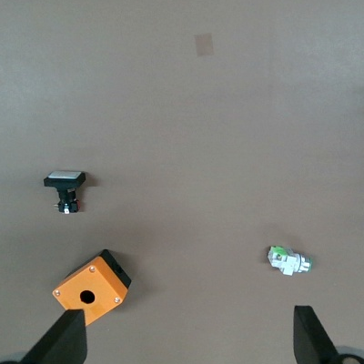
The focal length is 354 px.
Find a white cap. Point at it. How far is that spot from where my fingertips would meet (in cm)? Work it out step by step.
Where the fingertips would meet: pixel (191, 315), depth ~ 16.4 cm
White cap: pixel (64, 188), depth ~ 50.6 cm
Ahead = object depth - fingertip depth = 50.6 - 16.4 = 34.2 cm
Right of the fingertips ~ -20.5 cm
Down from the fingertips ~ -5.3 cm
Straight-line distance = sqrt(ahead**2 + right**2 + down**2) = sqrt(34.2**2 + (-20.5)**2 + (-5.3)**2) = 40.2 cm
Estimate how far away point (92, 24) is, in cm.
49.2
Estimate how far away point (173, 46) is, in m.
0.499
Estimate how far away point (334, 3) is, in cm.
49.1
